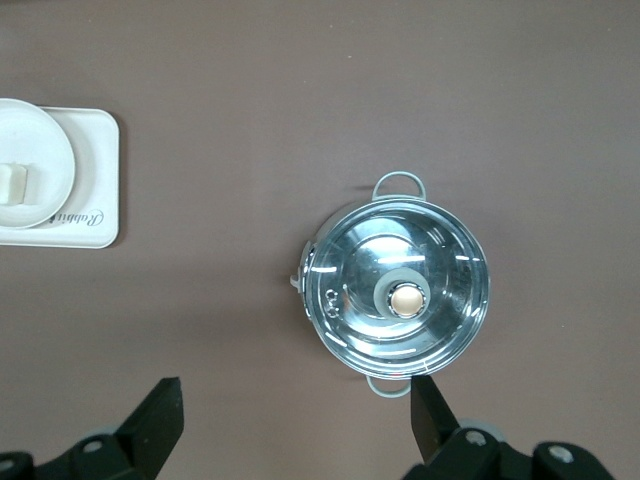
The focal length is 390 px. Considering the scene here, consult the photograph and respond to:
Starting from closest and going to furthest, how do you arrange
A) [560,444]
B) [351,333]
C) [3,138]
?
[560,444] < [351,333] < [3,138]

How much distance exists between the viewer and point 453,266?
54.1cm

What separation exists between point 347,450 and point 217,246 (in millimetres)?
414

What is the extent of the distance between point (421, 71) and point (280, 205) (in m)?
0.31

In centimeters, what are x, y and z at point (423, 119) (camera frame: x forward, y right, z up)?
(61.9, 16.2, 19.6)

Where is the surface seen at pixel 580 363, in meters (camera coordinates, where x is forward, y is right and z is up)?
(0.654, 0.441, -0.208)

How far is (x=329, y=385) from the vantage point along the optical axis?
0.65 metres

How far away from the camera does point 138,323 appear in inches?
25.23

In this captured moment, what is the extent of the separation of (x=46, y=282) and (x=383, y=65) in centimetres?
65.3

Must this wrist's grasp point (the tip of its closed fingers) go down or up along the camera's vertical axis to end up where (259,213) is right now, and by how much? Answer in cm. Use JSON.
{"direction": "up", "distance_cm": 10.5}

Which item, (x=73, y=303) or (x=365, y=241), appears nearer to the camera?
(x=365, y=241)

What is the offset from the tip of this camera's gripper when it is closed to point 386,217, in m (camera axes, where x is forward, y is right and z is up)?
(0.394, 0.103, 0.094)

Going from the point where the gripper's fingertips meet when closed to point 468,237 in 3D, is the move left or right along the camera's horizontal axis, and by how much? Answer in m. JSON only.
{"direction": "right", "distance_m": 0.199}

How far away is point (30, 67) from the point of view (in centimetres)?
60.6

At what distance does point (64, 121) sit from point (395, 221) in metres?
0.54

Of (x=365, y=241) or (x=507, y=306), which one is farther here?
(x=507, y=306)

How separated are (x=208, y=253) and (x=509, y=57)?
57.8cm

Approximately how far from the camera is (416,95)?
0.62 m

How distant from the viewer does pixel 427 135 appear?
2.038ft

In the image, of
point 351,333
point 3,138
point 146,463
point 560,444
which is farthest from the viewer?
point 3,138

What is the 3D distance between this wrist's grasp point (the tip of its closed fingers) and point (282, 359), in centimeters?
50.8

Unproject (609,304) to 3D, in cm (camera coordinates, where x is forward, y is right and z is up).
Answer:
(64.6, 48.4, -10.6)

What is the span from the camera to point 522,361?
65.3cm

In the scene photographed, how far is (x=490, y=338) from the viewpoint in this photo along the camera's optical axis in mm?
649

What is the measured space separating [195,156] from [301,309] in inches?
11.89

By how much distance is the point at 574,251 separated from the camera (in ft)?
2.10
